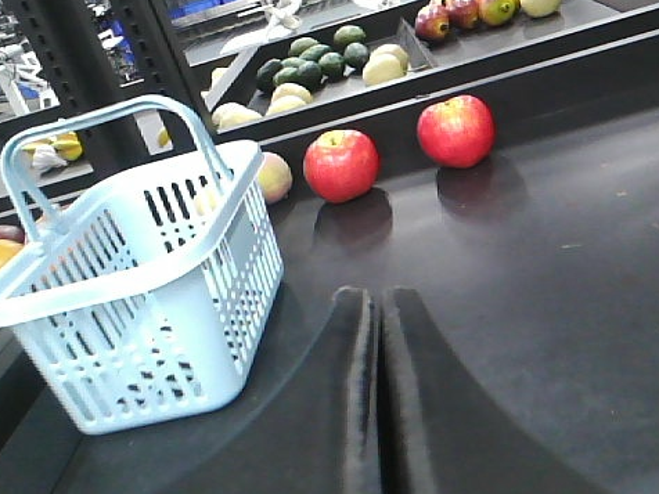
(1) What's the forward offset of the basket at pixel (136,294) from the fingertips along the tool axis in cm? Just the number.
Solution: 33.2
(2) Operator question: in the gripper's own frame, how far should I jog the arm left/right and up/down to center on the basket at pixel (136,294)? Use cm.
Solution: left by 16.7 / down by 19.0
